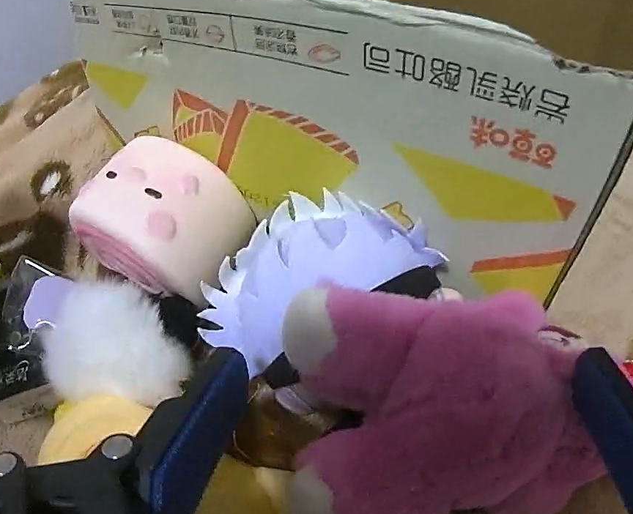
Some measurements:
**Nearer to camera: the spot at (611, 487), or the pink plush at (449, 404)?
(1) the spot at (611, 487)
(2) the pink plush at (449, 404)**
(2) the pink plush at (449, 404)

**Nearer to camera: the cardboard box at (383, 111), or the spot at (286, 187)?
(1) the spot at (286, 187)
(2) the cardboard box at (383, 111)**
(2) the cardboard box at (383, 111)

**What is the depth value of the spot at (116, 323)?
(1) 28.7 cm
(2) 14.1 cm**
(2) 14.1 cm

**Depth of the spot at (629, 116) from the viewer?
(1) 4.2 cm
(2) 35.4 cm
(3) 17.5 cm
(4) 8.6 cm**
(4) 8.6 cm

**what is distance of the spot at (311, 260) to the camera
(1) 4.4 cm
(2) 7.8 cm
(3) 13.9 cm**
(3) 13.9 cm

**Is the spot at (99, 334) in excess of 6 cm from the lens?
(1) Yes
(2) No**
(1) Yes

